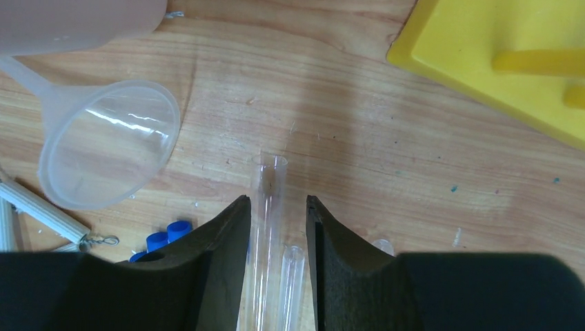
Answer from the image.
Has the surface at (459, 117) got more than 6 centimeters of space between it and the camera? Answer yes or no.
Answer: yes
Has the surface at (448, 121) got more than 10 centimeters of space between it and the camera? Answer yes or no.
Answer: yes
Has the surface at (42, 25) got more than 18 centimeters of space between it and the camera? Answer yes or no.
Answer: no
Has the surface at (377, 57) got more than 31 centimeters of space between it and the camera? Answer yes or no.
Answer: no
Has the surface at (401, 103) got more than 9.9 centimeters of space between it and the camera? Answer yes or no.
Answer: yes
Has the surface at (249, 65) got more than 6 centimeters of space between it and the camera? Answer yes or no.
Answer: yes
